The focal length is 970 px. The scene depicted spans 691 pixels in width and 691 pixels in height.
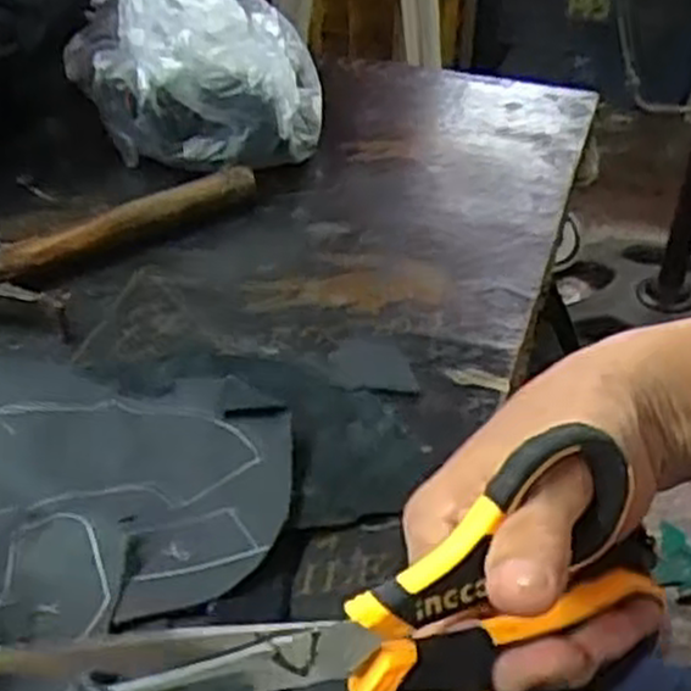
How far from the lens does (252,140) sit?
0.587 m

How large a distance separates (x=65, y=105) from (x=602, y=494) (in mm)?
513

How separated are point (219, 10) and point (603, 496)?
42.8 cm

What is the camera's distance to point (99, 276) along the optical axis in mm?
526

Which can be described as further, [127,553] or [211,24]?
[211,24]

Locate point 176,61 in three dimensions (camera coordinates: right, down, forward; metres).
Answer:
(-0.100, -0.168, 0.569)

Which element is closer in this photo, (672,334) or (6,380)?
(672,334)

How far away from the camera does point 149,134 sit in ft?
1.941

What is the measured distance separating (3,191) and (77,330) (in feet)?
0.604

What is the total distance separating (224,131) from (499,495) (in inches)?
14.65

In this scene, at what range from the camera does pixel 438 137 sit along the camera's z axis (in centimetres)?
65.8

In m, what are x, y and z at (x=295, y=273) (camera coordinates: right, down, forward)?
(-0.028, -0.040, 0.535)

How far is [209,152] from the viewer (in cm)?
60.0

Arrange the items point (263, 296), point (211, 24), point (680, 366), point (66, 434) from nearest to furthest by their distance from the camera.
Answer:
point (680, 366) < point (66, 434) < point (263, 296) < point (211, 24)

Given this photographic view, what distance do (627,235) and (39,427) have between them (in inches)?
62.50

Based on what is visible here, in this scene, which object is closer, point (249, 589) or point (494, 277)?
point (249, 589)

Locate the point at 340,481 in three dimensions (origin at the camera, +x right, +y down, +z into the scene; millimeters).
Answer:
(-2, 58, 408)

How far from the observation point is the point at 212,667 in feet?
0.835

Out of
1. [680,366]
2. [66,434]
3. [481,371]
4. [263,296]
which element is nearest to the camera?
[680,366]

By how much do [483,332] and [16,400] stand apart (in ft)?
0.746

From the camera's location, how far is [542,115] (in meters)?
0.679

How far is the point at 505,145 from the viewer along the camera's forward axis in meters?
0.647

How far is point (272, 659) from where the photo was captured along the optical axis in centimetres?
25.9
